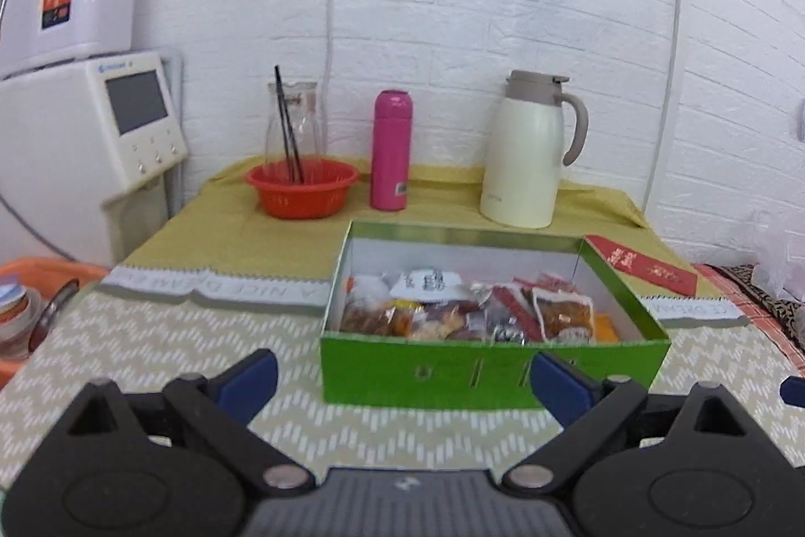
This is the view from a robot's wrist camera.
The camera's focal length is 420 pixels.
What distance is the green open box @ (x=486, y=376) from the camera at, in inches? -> About 11.5 in.
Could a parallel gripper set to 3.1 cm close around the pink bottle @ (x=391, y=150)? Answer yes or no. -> No.
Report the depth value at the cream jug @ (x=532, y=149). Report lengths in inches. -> About 24.8 in.
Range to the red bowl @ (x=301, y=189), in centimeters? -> About 57.7 cm.
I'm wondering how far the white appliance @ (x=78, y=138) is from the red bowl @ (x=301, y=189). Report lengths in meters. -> About 0.377 m.
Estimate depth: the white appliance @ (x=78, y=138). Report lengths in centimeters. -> About 46.9 cm.
